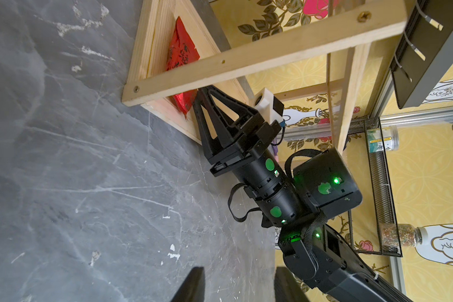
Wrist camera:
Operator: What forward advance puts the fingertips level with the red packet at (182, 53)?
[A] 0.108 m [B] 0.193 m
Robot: B
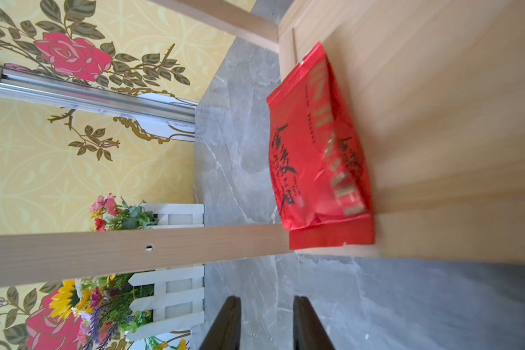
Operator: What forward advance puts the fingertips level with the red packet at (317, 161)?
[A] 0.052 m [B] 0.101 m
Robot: A
